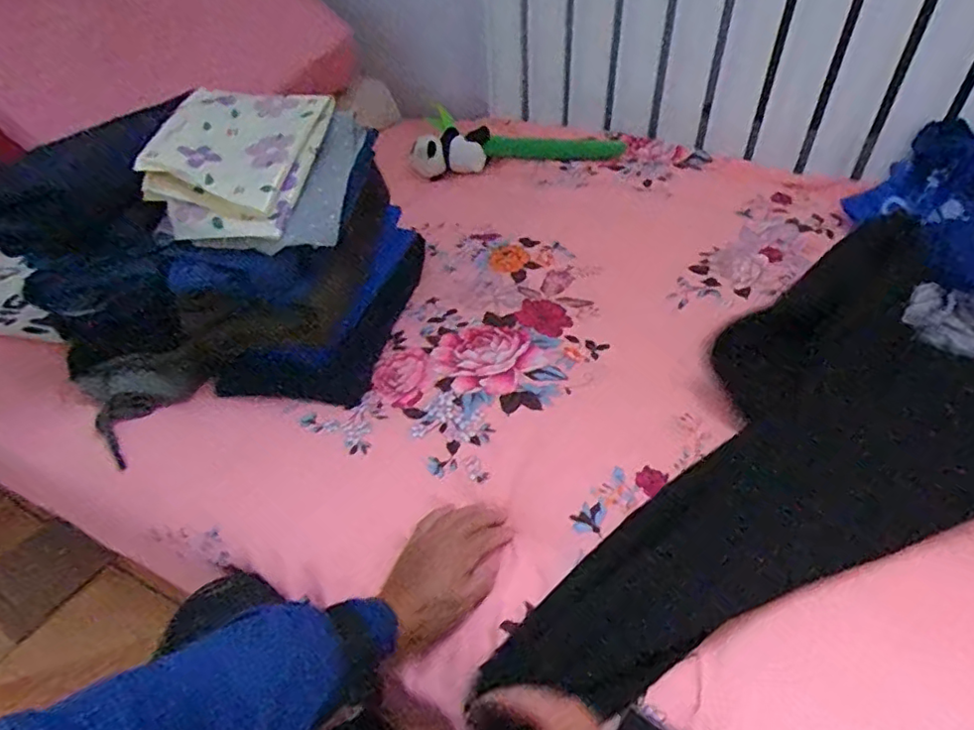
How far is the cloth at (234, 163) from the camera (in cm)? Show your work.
Edge pixels: (133, 165), (312, 163)
Actual size ≈ 19.4 cm
Apparent size = √((312 - 133)² + (165 - 163)²) = 179 px
Focal length ≈ 600 px
Distance = focal length · actual size / apparent size = 600 · 19.4 / 179 = 65.0 cm
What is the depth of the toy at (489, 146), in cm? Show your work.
Edge pixels: (427, 120), (619, 157)
Actual size ≈ 34.4 cm
Apparent size = √((619 - 427)² + (157 - 120)²) = 196 px
Distance = focal length · actual size / apparent size = 600 · 34.4 / 196 = 105.3 cm
